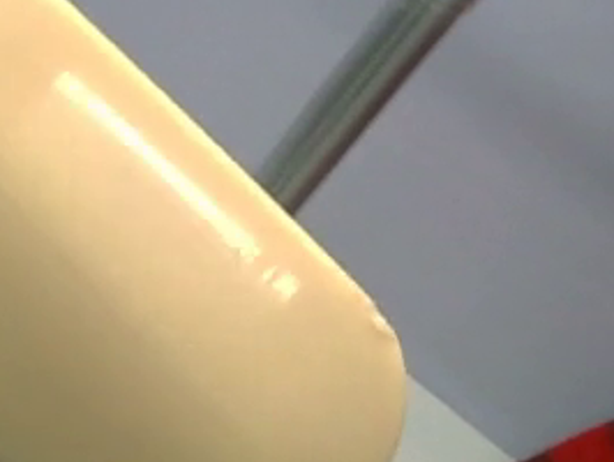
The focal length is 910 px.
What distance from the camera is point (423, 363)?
655 mm

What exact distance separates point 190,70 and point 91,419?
604 mm

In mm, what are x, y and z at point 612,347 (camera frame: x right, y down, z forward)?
(197, 77, 611)

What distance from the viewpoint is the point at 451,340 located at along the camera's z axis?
0.65 m

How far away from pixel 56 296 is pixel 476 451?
1.764ft

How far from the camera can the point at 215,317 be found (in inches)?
3.04

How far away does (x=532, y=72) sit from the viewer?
591mm

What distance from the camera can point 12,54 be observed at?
0.08 metres

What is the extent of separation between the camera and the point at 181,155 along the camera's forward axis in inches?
3.34

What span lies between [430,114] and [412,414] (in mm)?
196

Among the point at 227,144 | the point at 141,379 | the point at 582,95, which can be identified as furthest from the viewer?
the point at 227,144

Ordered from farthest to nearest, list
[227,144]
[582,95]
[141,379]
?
1. [227,144]
2. [582,95]
3. [141,379]

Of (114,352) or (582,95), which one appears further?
(582,95)

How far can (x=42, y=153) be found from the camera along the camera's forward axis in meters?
0.08

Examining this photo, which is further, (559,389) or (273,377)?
(559,389)

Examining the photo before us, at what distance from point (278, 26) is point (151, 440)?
1.905ft

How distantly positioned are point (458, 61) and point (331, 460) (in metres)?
0.55

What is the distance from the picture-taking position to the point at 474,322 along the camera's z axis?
25.06 inches

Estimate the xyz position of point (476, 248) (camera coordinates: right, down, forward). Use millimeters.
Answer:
(112, 13, 625)

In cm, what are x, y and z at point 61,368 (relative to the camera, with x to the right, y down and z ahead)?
(-2.1, 1.2, 7.5)

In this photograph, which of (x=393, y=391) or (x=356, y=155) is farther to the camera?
(x=356, y=155)

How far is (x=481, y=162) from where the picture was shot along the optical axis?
2.013ft
